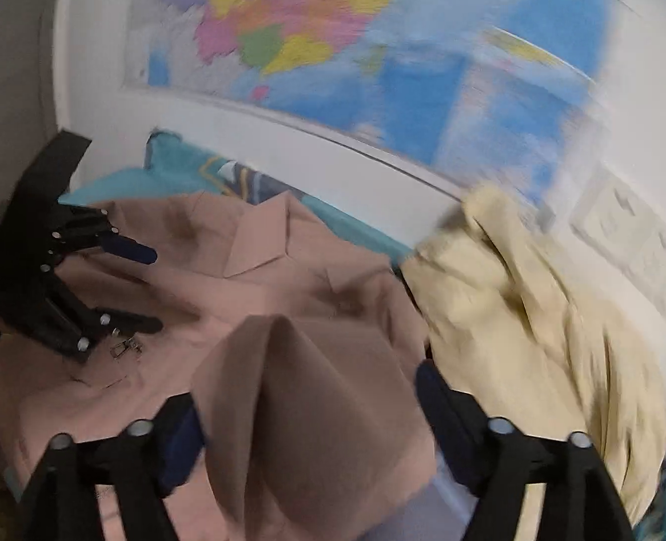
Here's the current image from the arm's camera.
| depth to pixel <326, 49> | 347 millimetres |
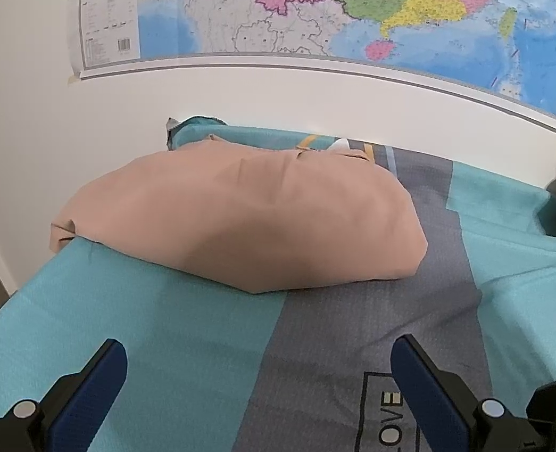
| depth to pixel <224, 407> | 178 millimetres |
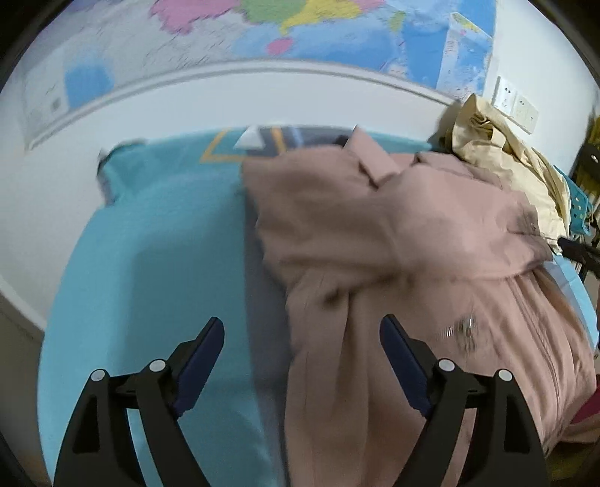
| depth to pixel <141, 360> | 134 millimetres |
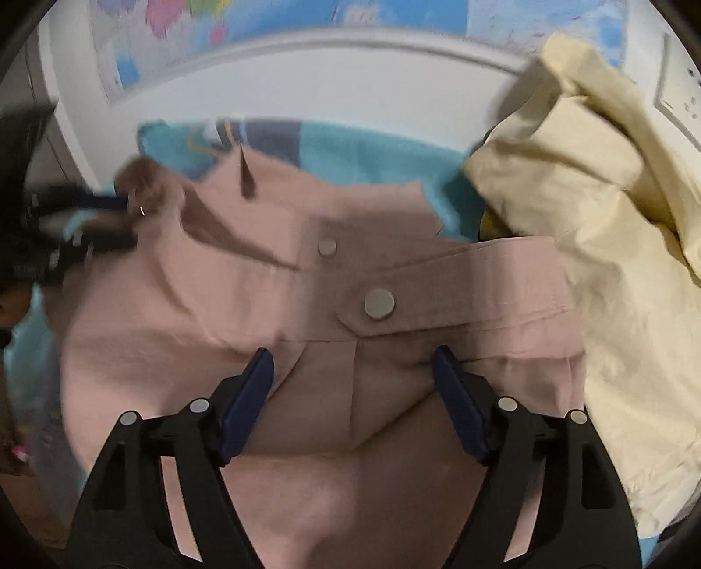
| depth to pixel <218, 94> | 291 millimetres |
